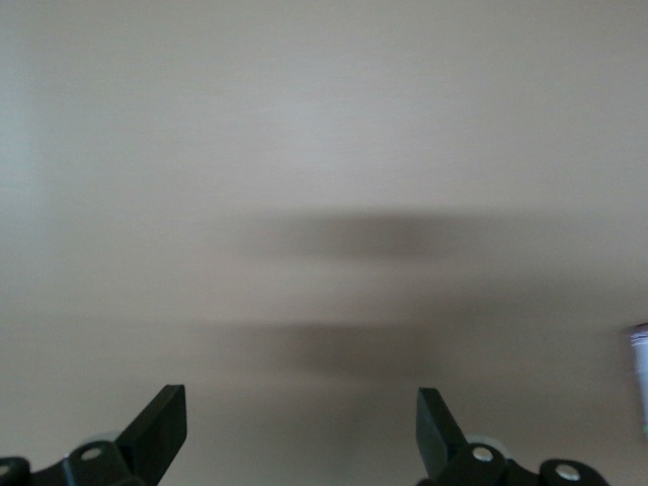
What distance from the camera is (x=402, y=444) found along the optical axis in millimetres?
272

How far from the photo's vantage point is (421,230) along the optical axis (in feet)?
0.798

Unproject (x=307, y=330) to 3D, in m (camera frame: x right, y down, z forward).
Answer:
(-0.013, 0.056, 0.264)

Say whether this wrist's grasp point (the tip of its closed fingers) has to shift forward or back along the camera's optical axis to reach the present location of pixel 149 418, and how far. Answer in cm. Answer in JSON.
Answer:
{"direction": "back", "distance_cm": 4.0}

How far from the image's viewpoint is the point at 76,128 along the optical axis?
0.254m

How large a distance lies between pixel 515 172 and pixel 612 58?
3.01 inches

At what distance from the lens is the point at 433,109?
229 millimetres

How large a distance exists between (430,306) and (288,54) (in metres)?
0.178

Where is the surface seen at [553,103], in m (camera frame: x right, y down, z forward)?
(0.129, -0.082, 0.221)

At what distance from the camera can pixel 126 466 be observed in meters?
0.103

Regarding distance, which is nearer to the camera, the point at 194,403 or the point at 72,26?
the point at 72,26

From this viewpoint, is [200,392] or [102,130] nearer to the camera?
[102,130]

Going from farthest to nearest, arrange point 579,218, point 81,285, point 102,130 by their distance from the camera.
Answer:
point 81,285
point 102,130
point 579,218

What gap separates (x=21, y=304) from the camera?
0.283 m

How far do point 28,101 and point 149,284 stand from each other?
14.1 cm

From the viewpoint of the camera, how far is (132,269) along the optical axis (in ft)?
0.881

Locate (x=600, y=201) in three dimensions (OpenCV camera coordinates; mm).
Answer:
(160, -27, 228)

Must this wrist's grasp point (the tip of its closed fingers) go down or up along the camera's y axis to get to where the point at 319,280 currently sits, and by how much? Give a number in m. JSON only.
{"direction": "up", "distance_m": 0.040}

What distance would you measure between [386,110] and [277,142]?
0.223ft

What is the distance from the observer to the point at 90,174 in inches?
10.18

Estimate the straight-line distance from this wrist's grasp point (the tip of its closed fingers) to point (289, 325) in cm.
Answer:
10.2

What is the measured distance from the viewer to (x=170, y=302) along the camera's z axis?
0.886 feet

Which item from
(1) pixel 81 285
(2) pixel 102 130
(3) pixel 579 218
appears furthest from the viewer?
(1) pixel 81 285

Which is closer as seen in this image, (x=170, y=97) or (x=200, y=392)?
(x=170, y=97)

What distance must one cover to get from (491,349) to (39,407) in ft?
1.097

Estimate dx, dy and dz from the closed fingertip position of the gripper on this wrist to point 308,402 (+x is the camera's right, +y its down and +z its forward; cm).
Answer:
(-0.3, 4.6, 10.9)

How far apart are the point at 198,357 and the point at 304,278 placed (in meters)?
0.097
